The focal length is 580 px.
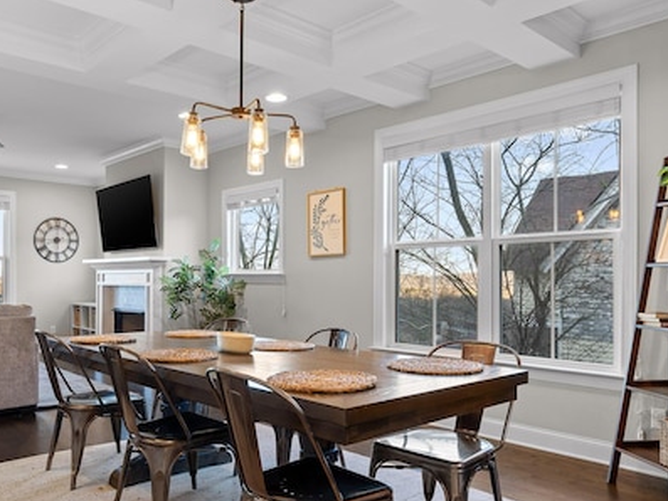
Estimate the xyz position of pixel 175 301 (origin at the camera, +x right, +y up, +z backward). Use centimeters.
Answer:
(-158, -51, -563)

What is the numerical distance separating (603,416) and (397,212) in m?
2.03

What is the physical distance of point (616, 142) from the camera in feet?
12.4

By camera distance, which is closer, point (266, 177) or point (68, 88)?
point (68, 88)

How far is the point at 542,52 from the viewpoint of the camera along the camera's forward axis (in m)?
3.73

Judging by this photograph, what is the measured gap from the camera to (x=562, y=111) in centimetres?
390

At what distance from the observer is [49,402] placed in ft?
15.3

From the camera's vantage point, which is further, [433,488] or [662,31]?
[662,31]

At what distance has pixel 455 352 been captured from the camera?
14.5 feet

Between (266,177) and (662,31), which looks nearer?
(662,31)

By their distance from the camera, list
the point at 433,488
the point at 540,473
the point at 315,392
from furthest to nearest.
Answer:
the point at 540,473 → the point at 433,488 → the point at 315,392

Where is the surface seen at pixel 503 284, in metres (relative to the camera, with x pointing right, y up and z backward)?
(1.15, -0.24, -4.19)

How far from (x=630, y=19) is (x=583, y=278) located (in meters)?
1.51

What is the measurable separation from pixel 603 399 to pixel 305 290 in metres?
2.55

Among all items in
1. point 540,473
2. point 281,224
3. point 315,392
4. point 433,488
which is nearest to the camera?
point 315,392

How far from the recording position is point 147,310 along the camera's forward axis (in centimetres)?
609

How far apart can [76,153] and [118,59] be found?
3.58 m

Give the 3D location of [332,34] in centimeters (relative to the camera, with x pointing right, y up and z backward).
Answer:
(-3, 136, -378)

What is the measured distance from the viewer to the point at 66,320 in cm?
811

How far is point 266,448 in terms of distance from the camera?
11.9ft

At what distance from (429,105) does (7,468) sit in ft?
12.3

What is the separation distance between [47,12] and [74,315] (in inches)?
224

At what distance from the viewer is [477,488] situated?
10.4 feet
